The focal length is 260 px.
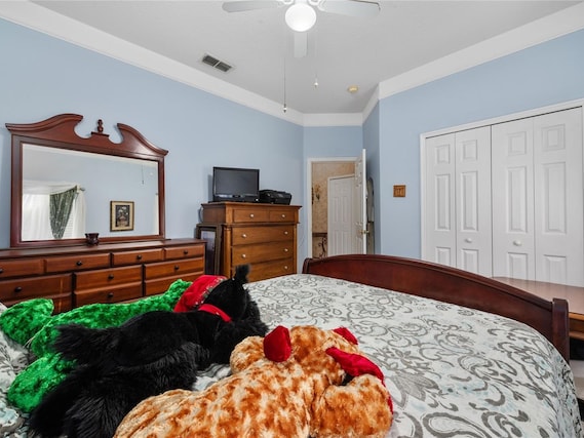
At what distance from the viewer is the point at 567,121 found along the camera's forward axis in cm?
212

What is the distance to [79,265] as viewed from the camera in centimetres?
192

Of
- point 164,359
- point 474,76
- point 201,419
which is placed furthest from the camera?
point 474,76

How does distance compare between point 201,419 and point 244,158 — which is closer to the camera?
point 201,419

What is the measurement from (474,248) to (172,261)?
2974mm

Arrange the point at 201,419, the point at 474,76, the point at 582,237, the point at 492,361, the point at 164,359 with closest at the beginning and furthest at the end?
the point at 201,419 → the point at 164,359 → the point at 492,361 → the point at 582,237 → the point at 474,76

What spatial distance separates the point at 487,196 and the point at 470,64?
4.45 feet

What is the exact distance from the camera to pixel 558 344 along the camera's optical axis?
3.27 feet

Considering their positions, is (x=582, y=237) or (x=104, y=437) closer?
(x=104, y=437)

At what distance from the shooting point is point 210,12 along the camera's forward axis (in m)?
2.13

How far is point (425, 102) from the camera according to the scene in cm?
294

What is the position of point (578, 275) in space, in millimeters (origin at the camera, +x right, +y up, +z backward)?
(2297, -453, -2062)

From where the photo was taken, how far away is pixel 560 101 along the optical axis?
2.14 metres

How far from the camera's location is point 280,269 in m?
3.25

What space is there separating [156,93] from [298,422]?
3.16 m

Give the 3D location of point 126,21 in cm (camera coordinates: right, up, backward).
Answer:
(-142, 171, -226)

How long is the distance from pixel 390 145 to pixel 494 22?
53.6 inches

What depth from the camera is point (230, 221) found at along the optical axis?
2.76 m

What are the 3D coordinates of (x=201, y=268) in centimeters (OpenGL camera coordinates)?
(-91, -50, -264)

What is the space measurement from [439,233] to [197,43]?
3.18 meters

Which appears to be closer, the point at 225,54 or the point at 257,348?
the point at 257,348

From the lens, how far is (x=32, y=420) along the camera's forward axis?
0.49 m

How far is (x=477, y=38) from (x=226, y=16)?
2353mm
